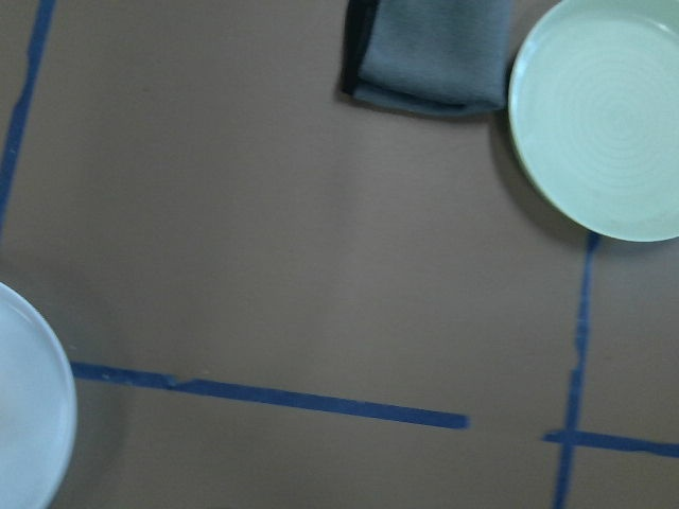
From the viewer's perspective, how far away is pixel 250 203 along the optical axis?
329mm

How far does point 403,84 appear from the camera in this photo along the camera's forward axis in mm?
327

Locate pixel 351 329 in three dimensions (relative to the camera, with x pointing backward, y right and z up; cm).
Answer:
(-32.8, 0.7, -5.1)

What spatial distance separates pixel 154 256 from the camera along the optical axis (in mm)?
320

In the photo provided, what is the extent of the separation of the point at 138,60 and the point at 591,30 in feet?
1.07

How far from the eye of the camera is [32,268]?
1.023 feet

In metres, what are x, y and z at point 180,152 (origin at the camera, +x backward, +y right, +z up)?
(-0.328, -0.107, 0.067)

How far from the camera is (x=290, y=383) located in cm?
32.1

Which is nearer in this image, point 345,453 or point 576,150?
point 345,453

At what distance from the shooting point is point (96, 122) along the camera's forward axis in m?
0.32

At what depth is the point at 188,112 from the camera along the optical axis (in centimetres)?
33.0

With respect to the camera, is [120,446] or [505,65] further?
[505,65]

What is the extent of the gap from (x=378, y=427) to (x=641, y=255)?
22.6 cm

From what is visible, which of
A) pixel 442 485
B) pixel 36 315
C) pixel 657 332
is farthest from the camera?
pixel 657 332

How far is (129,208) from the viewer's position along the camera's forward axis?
32.1cm

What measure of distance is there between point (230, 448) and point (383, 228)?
174mm

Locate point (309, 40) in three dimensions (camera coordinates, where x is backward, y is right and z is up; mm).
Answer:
(-342, -22, 148)

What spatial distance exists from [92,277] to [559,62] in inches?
14.03

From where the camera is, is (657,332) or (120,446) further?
(657,332)

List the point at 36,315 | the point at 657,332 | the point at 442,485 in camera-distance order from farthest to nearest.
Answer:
1. the point at 657,332
2. the point at 442,485
3. the point at 36,315

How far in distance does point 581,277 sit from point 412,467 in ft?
0.58

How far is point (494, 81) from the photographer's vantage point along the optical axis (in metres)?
0.33

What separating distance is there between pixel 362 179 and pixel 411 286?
8.1 cm
